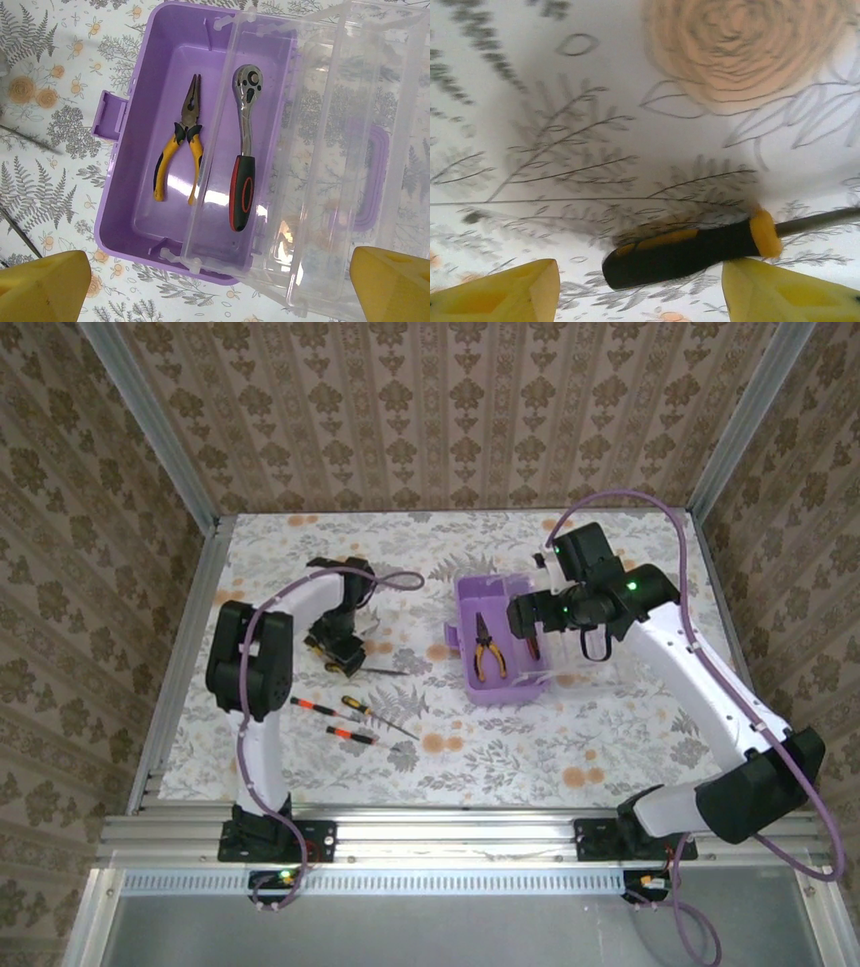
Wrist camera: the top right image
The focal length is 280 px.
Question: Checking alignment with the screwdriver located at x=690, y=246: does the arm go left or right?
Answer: Right.

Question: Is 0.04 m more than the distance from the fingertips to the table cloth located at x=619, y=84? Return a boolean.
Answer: False

